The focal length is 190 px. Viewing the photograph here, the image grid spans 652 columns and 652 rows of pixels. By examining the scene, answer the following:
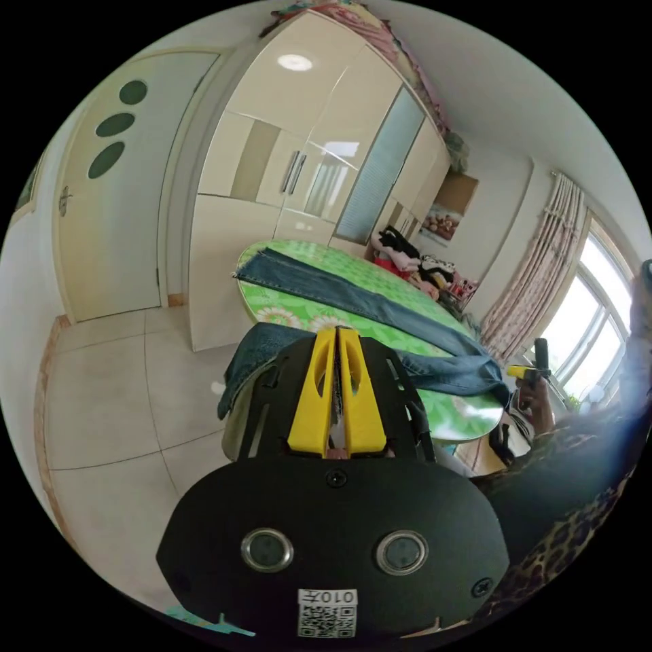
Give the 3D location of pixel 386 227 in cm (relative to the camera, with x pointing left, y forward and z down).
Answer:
(-59.5, 173.0, -107.9)

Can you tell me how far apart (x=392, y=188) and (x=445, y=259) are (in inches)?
54.75

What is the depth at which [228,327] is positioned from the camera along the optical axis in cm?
129.4

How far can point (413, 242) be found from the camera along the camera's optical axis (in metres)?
2.243

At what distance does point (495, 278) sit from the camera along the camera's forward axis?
178.9 centimetres

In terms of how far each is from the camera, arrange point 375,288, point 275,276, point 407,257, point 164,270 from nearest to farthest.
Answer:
point 275,276, point 375,288, point 164,270, point 407,257

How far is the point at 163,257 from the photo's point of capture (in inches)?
41.32

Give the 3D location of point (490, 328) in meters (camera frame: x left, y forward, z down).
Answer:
(-1.950, 1.807, -0.053)

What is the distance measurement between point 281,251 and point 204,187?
1.815 ft

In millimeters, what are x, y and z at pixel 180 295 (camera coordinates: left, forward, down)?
(1260, 1325, -315)

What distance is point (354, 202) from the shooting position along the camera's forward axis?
51.17 inches

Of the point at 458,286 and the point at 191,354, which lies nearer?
the point at 191,354

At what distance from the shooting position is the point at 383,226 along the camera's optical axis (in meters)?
1.705

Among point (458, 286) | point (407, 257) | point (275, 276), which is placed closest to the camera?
point (275, 276)

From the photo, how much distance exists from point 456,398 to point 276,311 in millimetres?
486

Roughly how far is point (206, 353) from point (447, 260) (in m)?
2.985

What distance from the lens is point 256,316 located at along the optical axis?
34.3 cm

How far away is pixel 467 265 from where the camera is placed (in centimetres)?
208.3

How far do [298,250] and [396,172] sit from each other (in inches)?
55.13

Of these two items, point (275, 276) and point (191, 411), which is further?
point (191, 411)

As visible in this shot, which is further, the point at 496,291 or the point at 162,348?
the point at 496,291

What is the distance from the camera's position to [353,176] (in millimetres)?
1118

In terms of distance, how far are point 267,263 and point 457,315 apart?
2.131m
